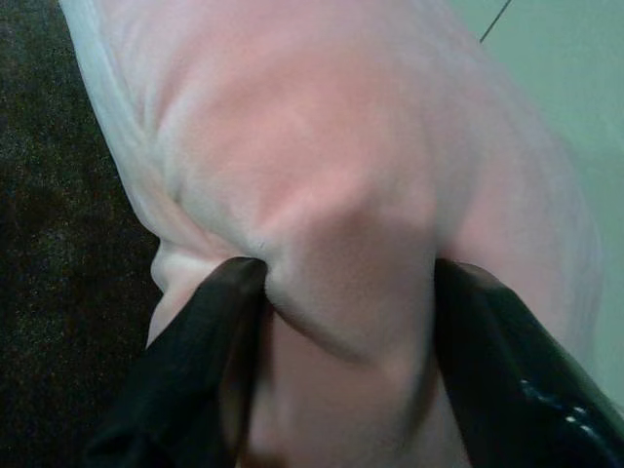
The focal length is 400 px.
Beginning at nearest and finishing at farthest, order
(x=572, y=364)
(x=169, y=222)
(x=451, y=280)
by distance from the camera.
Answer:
1. (x=572, y=364)
2. (x=451, y=280)
3. (x=169, y=222)

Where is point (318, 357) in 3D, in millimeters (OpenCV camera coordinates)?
(1, 26, 84)

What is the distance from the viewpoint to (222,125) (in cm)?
9.5

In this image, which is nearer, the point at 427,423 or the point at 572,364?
the point at 572,364

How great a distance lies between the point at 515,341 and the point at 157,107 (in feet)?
0.325

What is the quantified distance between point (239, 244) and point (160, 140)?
3.7 cm

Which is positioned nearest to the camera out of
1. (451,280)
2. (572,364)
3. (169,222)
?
(572,364)

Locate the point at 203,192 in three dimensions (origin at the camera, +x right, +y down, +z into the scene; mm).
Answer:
(-27, -10, 97)

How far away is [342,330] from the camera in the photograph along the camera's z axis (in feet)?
0.267

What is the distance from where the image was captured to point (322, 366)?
84mm

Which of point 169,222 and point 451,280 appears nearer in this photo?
point 451,280

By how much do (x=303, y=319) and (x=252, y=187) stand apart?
0.032 meters

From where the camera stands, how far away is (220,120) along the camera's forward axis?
0.313 feet

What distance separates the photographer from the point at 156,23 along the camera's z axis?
111mm

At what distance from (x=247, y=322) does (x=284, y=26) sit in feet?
0.252

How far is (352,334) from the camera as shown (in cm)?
8.2

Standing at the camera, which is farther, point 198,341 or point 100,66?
point 100,66

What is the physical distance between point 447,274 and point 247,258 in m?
0.043

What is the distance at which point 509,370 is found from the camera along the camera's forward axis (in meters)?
0.062

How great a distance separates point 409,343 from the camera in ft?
0.275

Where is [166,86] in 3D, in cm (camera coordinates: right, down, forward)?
(-3.9, -3.8, 10.3)

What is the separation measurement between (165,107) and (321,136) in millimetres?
45

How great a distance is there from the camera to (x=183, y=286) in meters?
0.104
